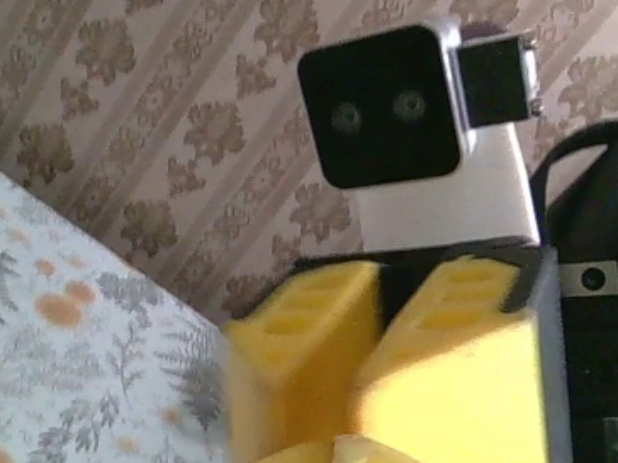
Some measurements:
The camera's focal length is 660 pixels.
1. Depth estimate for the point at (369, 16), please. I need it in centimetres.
About 65.2 cm
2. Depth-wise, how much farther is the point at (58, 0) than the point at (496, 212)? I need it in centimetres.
About 50.5 cm
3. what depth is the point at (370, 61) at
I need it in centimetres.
About 17.9 cm
